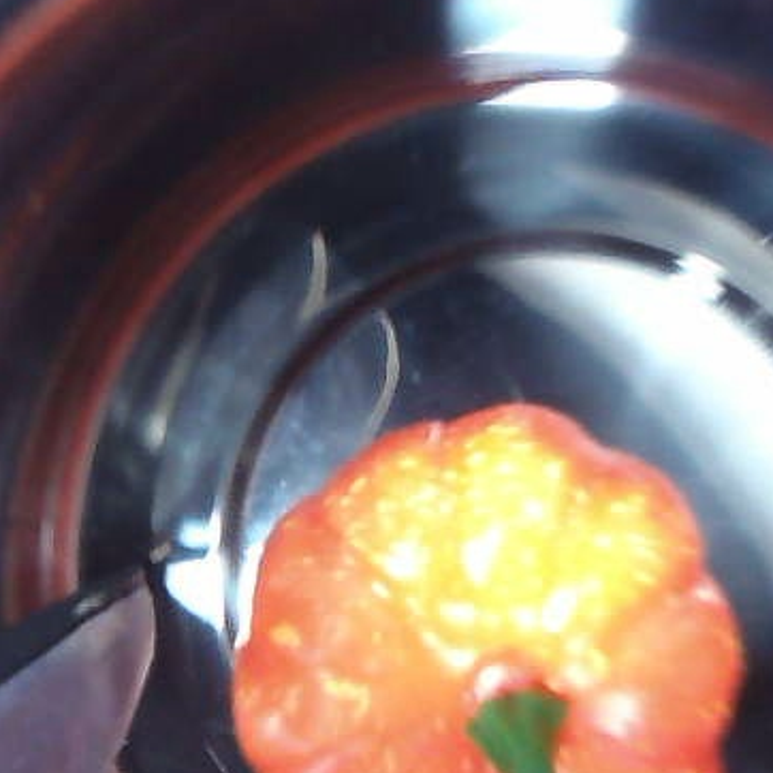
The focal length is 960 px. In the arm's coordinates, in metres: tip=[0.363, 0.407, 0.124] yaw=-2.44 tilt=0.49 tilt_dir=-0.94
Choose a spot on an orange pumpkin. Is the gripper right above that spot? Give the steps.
Orange pumpkin: at (487, 624)
Spot straight below the gripper: (490, 592)
Offset right in the image ≈ 0.000 m
Offset up in the image ≈ -0.005 m
Image right, in the arm's axes = (cos(yaw), sin(yaw)) = (cos(-2.44), sin(-2.44)) = (-0.764, -0.645)
Image up, in the arm's axes = (-sin(yaw), cos(yaw)) = (0.645, -0.764)
Move = offset right · image right + offset up · image up = 0.000 · (-0.764, -0.645) + (-0.005) · (0.645, -0.764) = (-0.003, 0.004) m
New position = tip + move = (0.363, 0.407) + (-0.003, 0.004) = (0.360, 0.411) m
Length of the move = √((-0.003)² + 0.004²) = 0.005 m
Lined up (within 0.02 m)? 0.005 < 0.02, so yes
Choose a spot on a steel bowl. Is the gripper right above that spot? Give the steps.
Steel bowl: at (688, 152)
Spot straight below the gripper: (490, 592)
Offset right in the image ≈ 0.040 m
Offset up in the image ≈ 0.083 m
Image right, in the arm's axes = (cos(yaw), sin(yaw)) = (cos(-2.44), sin(-2.44)) = (-0.764, -0.645)
Image up, in the arm's axes = (-sin(yaw), cos(yaw)) = (0.645, -0.764)
Move = offset right · image right + offset up · image up = 0.040 · (-0.764, -0.645) + 0.083 · (0.645, -0.764) = (0.023, -0.089) m
New position = tip + move = (0.363, 0.407) + (0.023, -0.089) = (0.386, 0.318) m
Length of the move = √(0.023² + (-0.089)²) = 0.092 m
Lined up (within 0.02 m)? 0.092 ≥ 0.02, so no
